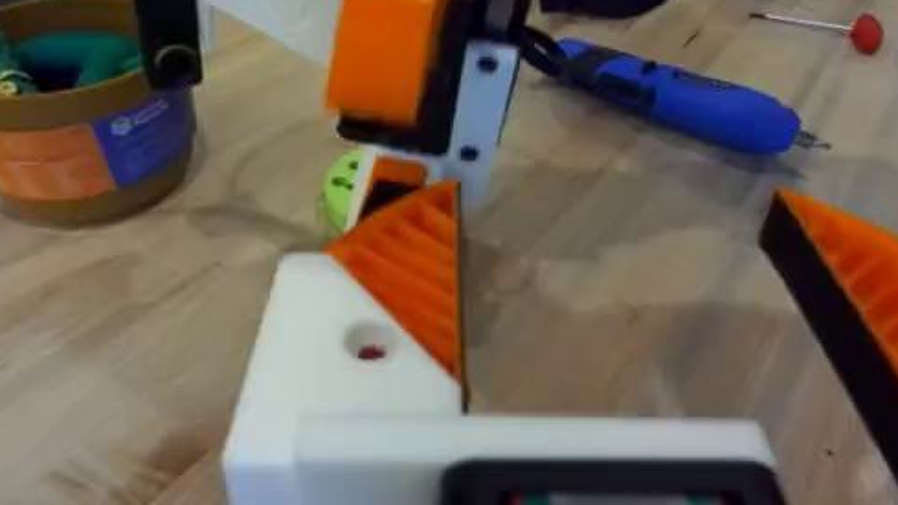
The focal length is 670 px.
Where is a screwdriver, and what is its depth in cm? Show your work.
Location: (720, 111)
Edge pixels: (666, 123), (682, 70)
Span in the image = sqrt((682 - 666)^2 + (123 - 70)^2) = 55 px
True span: about 4.2 cm
Distance from the camera = focal length * true span / span in the image = 670 * 4.2 / 55 = 51.2 cm
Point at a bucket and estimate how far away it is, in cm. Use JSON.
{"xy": [79, 149], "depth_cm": 37.5}
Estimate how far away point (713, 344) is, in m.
0.362
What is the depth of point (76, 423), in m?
0.310
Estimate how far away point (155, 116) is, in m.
0.394
